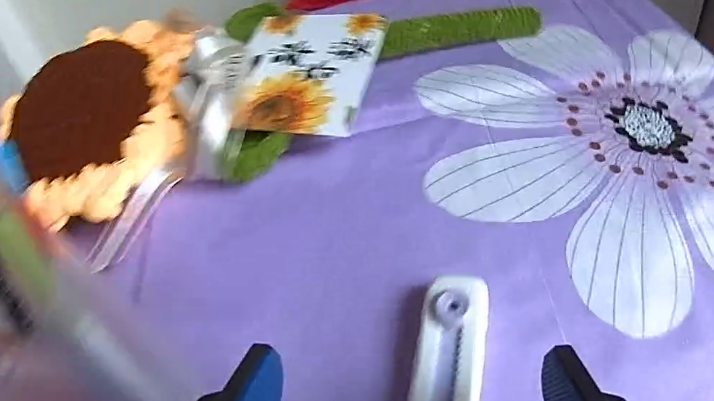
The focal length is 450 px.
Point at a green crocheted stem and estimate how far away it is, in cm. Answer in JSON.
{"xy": [460, 29], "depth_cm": 27.2}
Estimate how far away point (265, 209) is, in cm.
21.8
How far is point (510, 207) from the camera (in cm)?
20.5
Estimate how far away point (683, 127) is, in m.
0.226
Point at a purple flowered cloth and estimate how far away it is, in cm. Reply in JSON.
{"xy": [344, 214], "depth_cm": 21.2}
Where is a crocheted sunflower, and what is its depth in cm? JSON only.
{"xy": [86, 120], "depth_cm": 20.1}
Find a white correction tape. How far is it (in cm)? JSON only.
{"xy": [443, 377], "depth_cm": 15.0}
